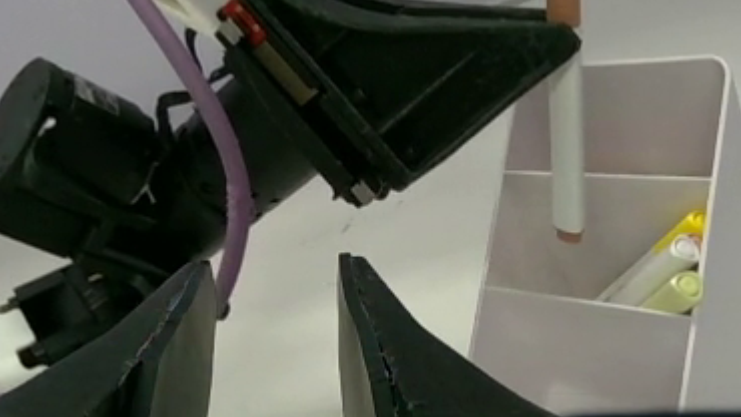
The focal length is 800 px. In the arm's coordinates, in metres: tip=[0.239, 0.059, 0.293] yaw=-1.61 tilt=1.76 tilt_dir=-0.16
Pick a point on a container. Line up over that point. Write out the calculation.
Container: pixel (615, 349)
Where the gripper would land: below the image
Gap right in the image ~ 0.036 m
Gap up in the image ~ 0.113 m
Image right, in the arm's axes = (cos(yaw), sin(yaw)) = (cos(-1.61), sin(-1.61)) = (-0.039, -0.999)
Image up, in the arm's axes = (-sin(yaw), cos(yaw)) = (0.999, -0.039)
Move = gap right * image right + gap up * image up = 0.036 * (-0.039, -0.999) + 0.113 * (0.999, -0.039) = (0.111, -0.040) m
Goal = tip + move = (0.239, 0.059) + (0.111, -0.040) = (0.350, 0.019) m
Length of the move = sqrt(0.111**2 + (-0.040)**2) = 0.118 m
Lined up before moving (within 0.02 m)? 0.118 >= 0.02, so no
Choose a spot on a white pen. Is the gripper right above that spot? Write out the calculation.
White pen: pixel (567, 119)
Where the gripper would land: below the image
Gap right in the image ~ 0.060 m
Gap up in the image ~ 0.137 m
Image right, in the arm's axes = (cos(yaw), sin(yaw)) = (cos(-1.61), sin(-1.61)) = (-0.039, -0.999)
Image up, in the arm's axes = (-sin(yaw), cos(yaw)) = (0.999, -0.039)
Move = gap right * image right + gap up * image up = 0.060 * (-0.039, -0.999) + 0.137 * (0.999, -0.039) = (0.135, -0.065) m
Goal = tip + move = (0.239, 0.059) + (0.135, -0.065) = (0.374, -0.006) m
Length of the move = sqrt(0.135**2 + (-0.065)**2) = 0.150 m
Lined up (within 0.02 m)? 0.150 >= 0.02, so no
